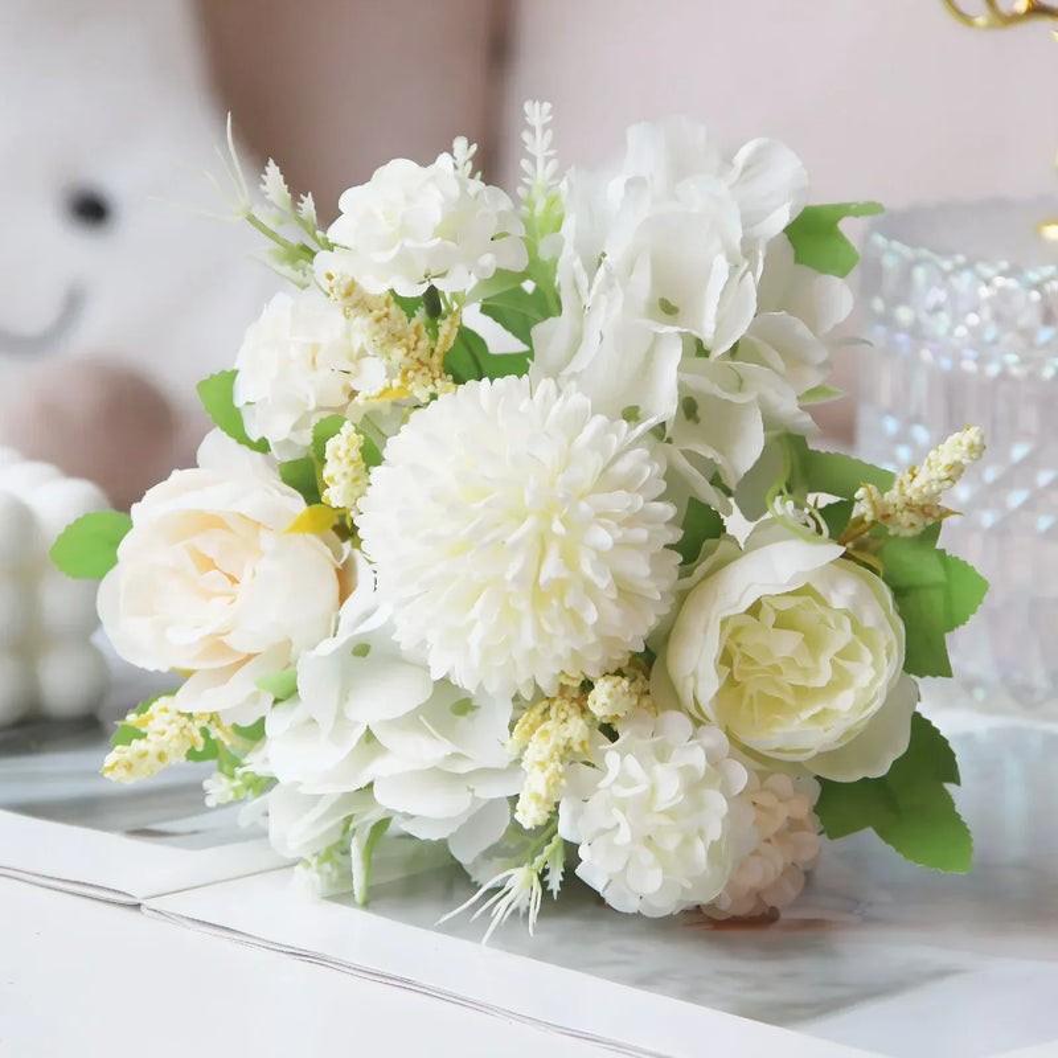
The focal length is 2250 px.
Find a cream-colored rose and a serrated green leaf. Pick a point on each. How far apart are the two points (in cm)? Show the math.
Cream-colored rose: at (792, 656), depth ≈ 48.7 cm
Serrated green leaf: at (906, 804), depth ≈ 51.7 cm
Gap across the image ≈ 4.7 cm
Depth gap = 51.7 - 48.7 = 3.0 cm
Straight-line distance = √(gap across the image² + depth gap²) = √(4.7² + 3.0²) = 5.6 cm
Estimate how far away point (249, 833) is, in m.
0.59
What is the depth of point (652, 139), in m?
0.50
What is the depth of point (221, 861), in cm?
55.5
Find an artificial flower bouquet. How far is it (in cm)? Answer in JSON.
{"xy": [549, 540], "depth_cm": 46.6}
